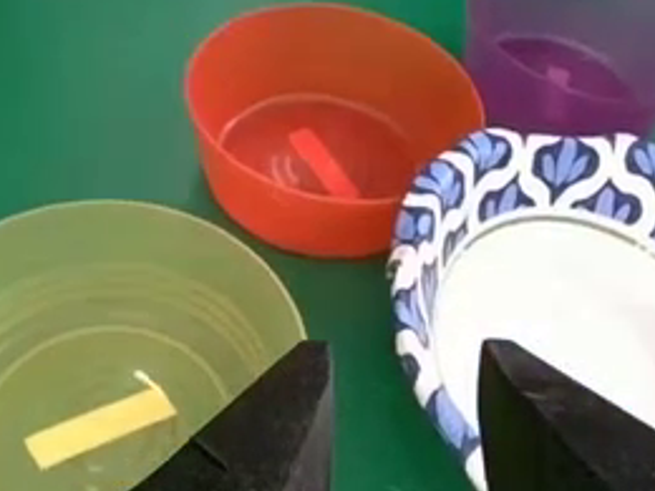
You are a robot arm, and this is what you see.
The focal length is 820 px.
Query: Please report the distance between the lens and the purple bowl. Report lengths in centimetres. Format: JSON
Result: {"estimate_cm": 43.4}
Query: Work out how far the spot at pixel (59, 16) is from the red bowl at pixel (313, 119). Report lengths in centimetres. Format: JSON
Result: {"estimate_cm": 13.6}
